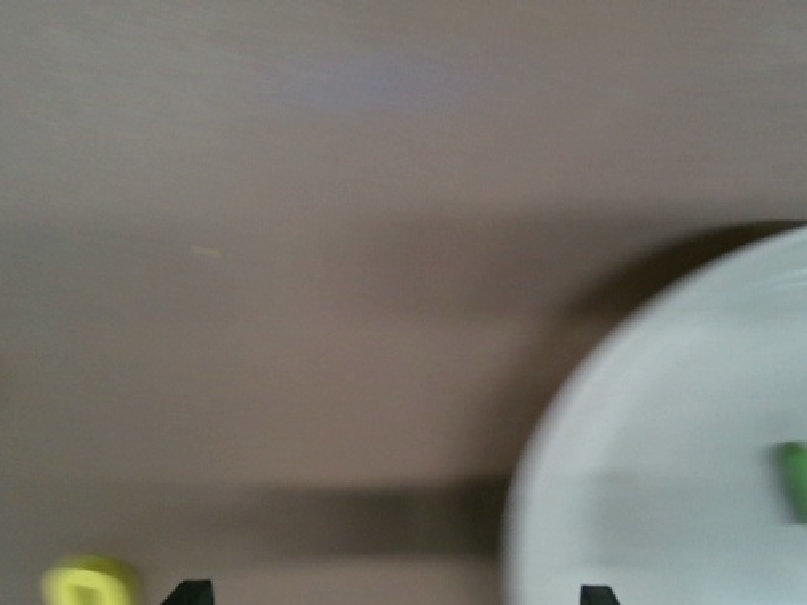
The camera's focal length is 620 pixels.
beige plate (x, y):
(694,388)
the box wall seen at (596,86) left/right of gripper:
no box wall in view
